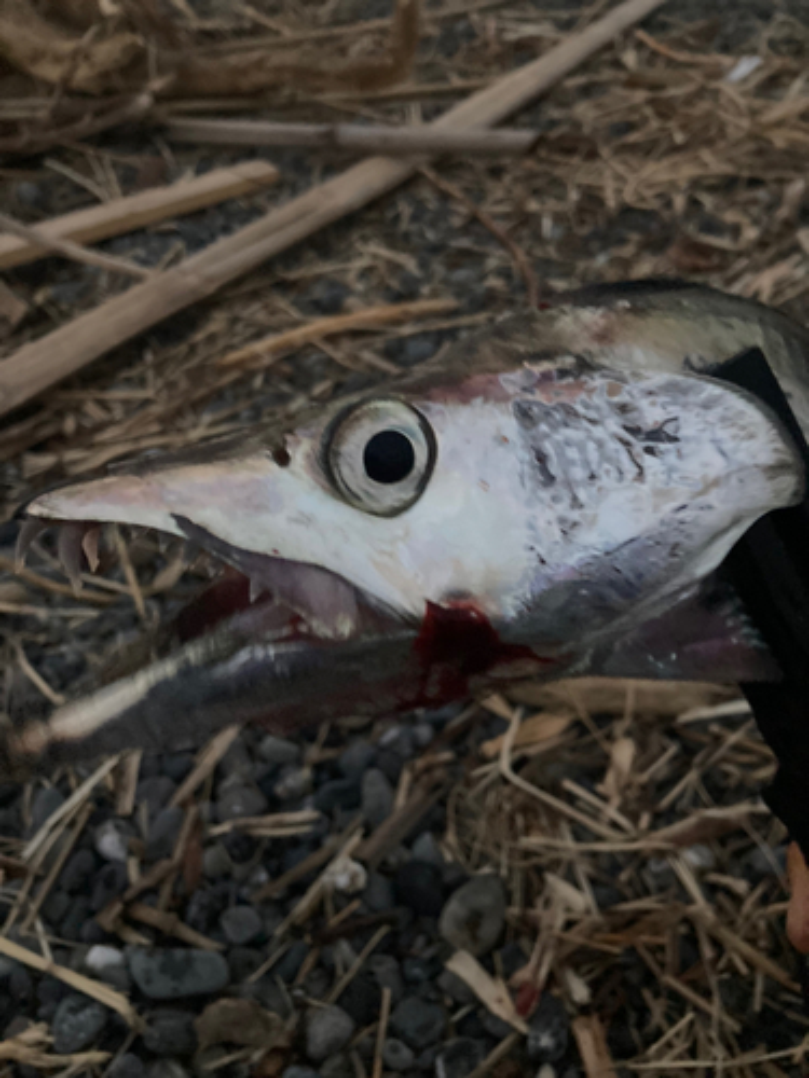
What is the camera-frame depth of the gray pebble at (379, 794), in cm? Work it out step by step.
Opposite edges: (374, 768), (374, 828)
True size parallel to the image plane ≈ 2.2 cm
Apparent size = 828 − 768 = 60 px
Focal length ≈ 900 px
Depth = focal length × true size ÷ apparent size = 900 × 2.2 ÷ 60 = 33.0 cm
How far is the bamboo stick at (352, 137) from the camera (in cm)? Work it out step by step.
Opposite edges: (170, 133), (534, 145)
True size parallel to the image plane ≈ 25.6 cm
Apparent size = √((534 − 170)² + (145 − 133)²) = 364 px
Depth = focal length × true size ÷ apparent size = 900 × 25.6 ÷ 364 = 63.3 cm
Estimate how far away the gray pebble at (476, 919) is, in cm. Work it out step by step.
Opposite edges: (475, 875), (475, 956)
True size parallel to the image plane ≈ 2.7 cm
Apparent size = 956 − 875 = 81 px
Depth = focal length × true size ÷ apparent size = 900 × 2.7 ÷ 81 = 30.0 cm
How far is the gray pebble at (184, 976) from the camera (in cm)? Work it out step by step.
Opposite edges: (130, 973), (229, 973)
True size parallel to the image plane ≈ 3.2 cm
Apparent size = 229 − 130 = 99 px
Depth = focal length × true size ÷ apparent size = 900 × 3.2 ÷ 99 = 29.1 cm
